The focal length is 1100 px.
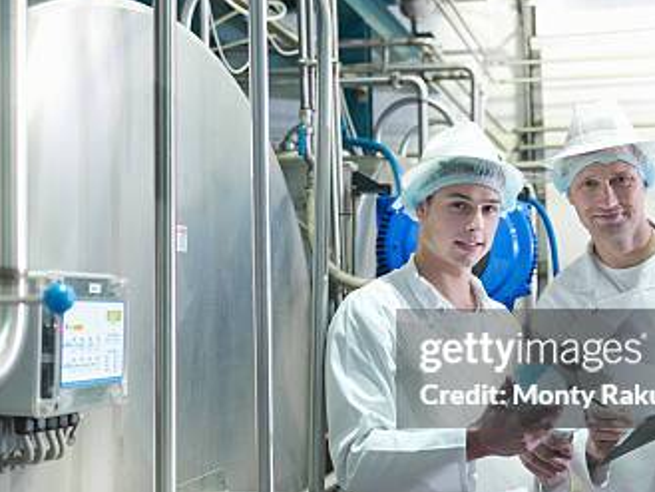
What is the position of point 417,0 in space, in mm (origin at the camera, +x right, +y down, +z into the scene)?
(374, -1026, 4589)

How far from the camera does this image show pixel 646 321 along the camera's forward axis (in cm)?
184

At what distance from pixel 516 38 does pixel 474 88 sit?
2.33m

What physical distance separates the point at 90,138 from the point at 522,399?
0.77 meters

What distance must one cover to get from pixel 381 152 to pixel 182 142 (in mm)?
1641

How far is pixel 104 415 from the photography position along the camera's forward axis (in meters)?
1.13

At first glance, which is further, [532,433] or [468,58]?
[468,58]

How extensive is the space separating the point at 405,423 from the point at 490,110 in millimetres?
4128

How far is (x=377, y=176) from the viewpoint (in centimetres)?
316

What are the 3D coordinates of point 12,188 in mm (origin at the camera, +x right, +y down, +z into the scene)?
(-224, -41, 773)

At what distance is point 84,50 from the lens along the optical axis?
1.11 meters

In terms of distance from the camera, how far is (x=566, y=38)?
556 centimetres

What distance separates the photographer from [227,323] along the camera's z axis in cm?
146

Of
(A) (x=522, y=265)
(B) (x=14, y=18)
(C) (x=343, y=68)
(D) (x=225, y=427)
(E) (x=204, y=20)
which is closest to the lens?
(B) (x=14, y=18)

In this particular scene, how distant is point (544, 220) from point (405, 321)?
2.03 metres

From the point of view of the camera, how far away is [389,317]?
164 cm

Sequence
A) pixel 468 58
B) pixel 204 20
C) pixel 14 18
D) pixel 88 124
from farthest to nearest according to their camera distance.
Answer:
1. pixel 468 58
2. pixel 204 20
3. pixel 88 124
4. pixel 14 18

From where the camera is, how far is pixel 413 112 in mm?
5511

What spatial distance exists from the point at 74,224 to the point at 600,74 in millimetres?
4754

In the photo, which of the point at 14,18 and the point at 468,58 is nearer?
the point at 14,18

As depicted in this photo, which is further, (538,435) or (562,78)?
(562,78)

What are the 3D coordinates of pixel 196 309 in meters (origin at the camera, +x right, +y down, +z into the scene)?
(-0.17, 0.08, 1.38)

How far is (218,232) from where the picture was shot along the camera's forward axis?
1445 mm
